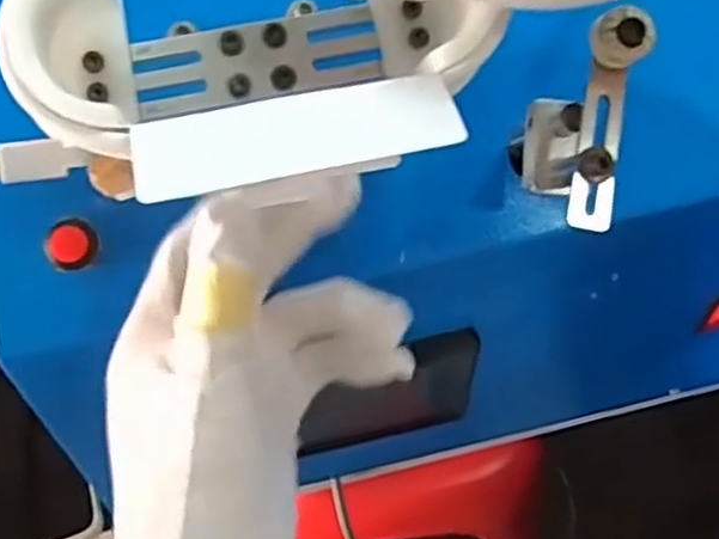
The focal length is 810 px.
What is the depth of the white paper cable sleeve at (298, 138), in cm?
20.2
